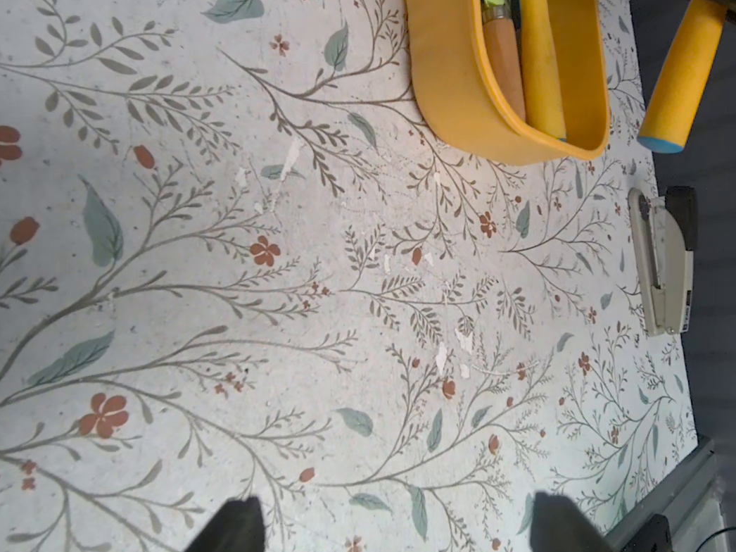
Question: Is the gripper currently to the right of the yellow shovel, so that it must move left? Answer in JSON.
Answer: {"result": false}

Question: For pointing straight at the yellow shovel, is the needed shift up or down in the camera frame? Answer in JSON.
Answer: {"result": "up"}

Question: Along the gripper's forward direction, how far do the fingertips have left to the yellow shovel (centimetres)? Answer in JSON.
Answer: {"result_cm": 23.2}

